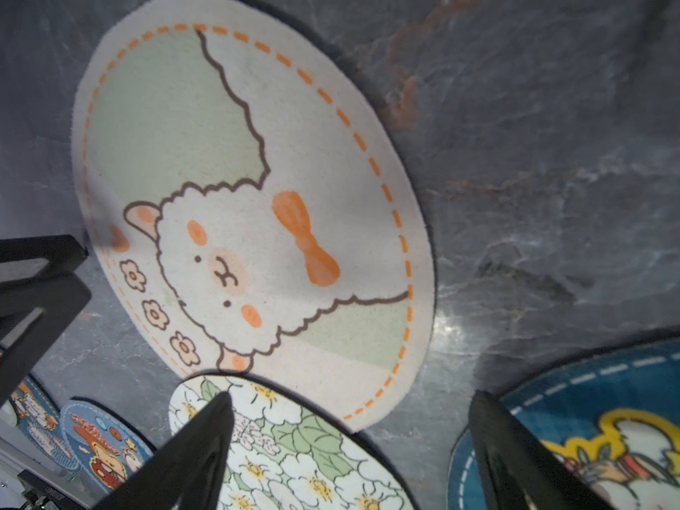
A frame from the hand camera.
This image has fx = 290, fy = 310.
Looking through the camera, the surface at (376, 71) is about 0.08 m away.
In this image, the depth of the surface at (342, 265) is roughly 0.10 m.
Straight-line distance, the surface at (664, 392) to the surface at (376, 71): 0.11 m.
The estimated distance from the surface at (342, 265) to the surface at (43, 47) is 0.15 m.
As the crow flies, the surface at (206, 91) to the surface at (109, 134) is 0.06 m.
